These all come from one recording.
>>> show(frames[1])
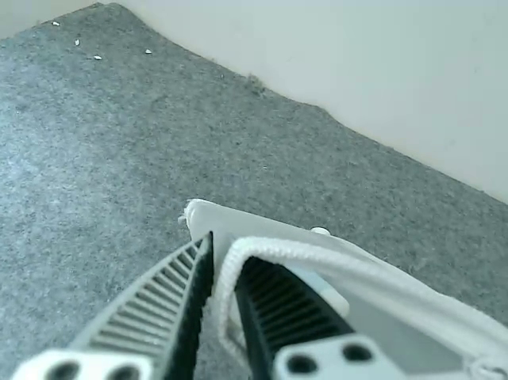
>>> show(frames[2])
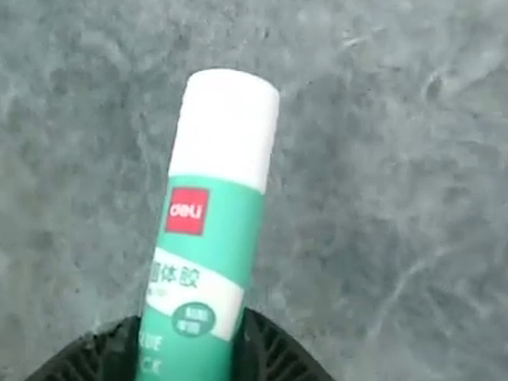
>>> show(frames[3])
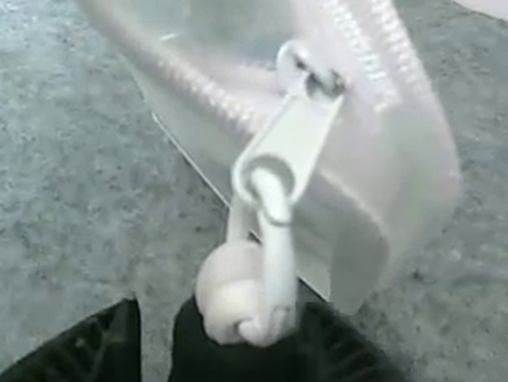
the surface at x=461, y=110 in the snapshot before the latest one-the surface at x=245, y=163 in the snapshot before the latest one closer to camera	The surface at x=245, y=163 in the snapshot before the latest one
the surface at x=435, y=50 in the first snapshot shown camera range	0.350 m
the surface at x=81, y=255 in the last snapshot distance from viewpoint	0.275 m
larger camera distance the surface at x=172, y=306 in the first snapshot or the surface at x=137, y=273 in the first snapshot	The surface at x=137, y=273 in the first snapshot
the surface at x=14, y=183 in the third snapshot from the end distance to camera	0.298 m
